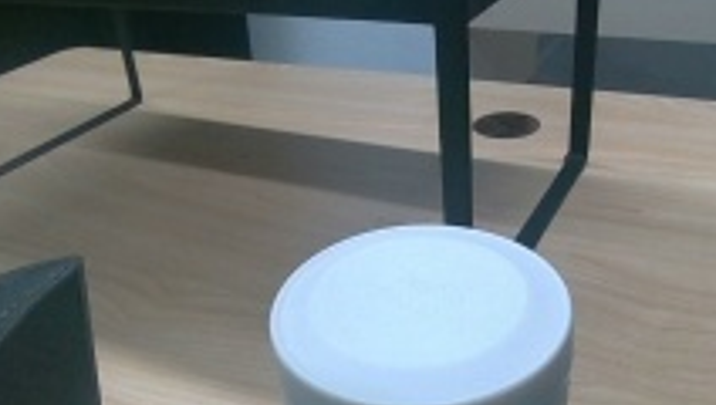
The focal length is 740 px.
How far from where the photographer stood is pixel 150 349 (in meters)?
0.451

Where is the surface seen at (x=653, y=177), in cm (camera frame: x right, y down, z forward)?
(23.5, -2.0, 57.9)

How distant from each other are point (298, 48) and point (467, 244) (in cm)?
199.0

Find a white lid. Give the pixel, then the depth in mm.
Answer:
(423, 335), 133 mm

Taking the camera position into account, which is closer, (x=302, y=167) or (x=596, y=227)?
(x=596, y=227)

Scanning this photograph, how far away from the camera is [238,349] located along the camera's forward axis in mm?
442

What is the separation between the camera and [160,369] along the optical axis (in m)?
0.433

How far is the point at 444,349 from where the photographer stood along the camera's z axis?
0.129m

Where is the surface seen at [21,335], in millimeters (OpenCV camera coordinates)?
(-35, 14, 77)

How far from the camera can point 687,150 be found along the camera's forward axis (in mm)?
617

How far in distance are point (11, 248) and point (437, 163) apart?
13.93 inches

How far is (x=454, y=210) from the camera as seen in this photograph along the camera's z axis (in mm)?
386

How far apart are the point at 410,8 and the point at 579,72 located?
274 mm

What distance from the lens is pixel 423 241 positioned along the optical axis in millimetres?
159

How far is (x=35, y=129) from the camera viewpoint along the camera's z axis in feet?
2.681

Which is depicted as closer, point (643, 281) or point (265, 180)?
point (643, 281)

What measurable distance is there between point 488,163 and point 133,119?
407 mm

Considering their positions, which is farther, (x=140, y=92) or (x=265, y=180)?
(x=140, y=92)
